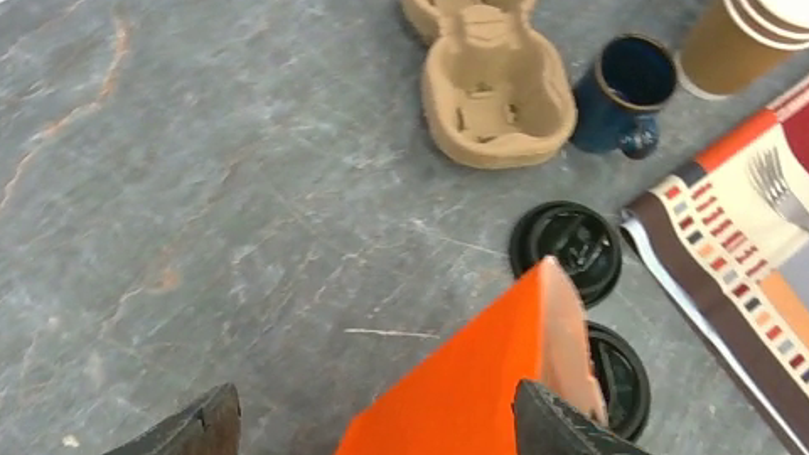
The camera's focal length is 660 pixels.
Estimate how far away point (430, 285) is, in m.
0.500
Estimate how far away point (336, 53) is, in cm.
53.9
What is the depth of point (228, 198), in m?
0.497
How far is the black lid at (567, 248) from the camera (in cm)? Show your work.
True size ≈ 8.4 cm
Opposite edges: (516, 227), (619, 270)
Size in the image = √((619 - 516)² + (270 - 227)²) = 112 px
Depth = focal length · true size / size in the image = 660 · 8.4 / 112 = 49.5 cm
